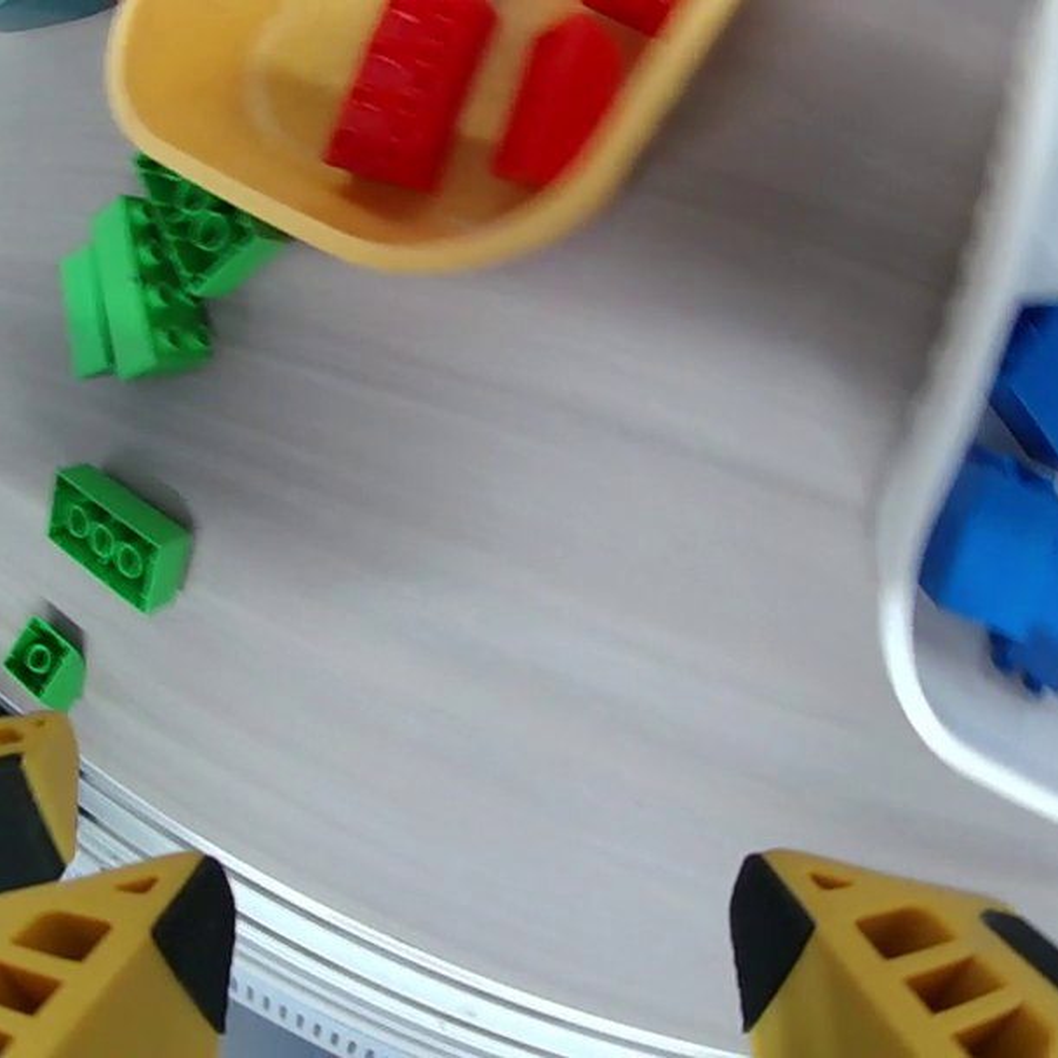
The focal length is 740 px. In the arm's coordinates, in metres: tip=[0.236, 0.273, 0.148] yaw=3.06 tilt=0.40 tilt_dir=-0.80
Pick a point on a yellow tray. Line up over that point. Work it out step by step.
Yellow tray: pixel (230, 89)
Spot straight below the gripper: (643, 606)
Offset right in the image ≈ -0.130 m
Offset up in the image ≈ 0.172 m
Image right, in the arm's axes = (cos(yaw), sin(yaw)) = (cos(3.06), sin(3.06)) = (-0.997, 0.082)
Image up, in the arm's axes = (-sin(yaw), cos(yaw)) = (-0.082, -0.997)
Move = offset right × image right + offset up × image up = -0.130 × (-0.997, 0.082) + 0.172 × (-0.082, -0.997) = (0.116, -0.182) m
Target = tip + move = (0.236, 0.273) + (0.116, -0.182) = (0.352, 0.091) m
Length of the move = √(0.116² + (-0.182)²) = 0.216 m
Lined up to begin with (within 0.02 m)? 0.216 ≥ 0.02, so no
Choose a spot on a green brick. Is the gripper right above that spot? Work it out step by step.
Green brick: pixel (105, 526)
Spot straight below the gripper: (643, 606)
Offset right in the image ≈ -0.195 m
Offset up in the image ≈ 0.019 m
Image right, in the arm's axes = (cos(yaw), sin(yaw)) = (cos(3.06), sin(3.06)) = (-0.997, 0.082)
Image up, in the arm's axes = (-sin(yaw), cos(yaw)) = (-0.082, -0.997)
Move = offset right × image right + offset up × image up = -0.195 × (-0.997, 0.082) + 0.019 × (-0.082, -0.997) = (0.193, -0.035) m
Target = tip + move = (0.236, 0.273) + (0.193, -0.035) = (0.429, 0.238) m
Length of the move = √(0.193² + (-0.035)²) = 0.196 m
Lined up (within 0.02 m)? 0.196 ≥ 0.02, so no
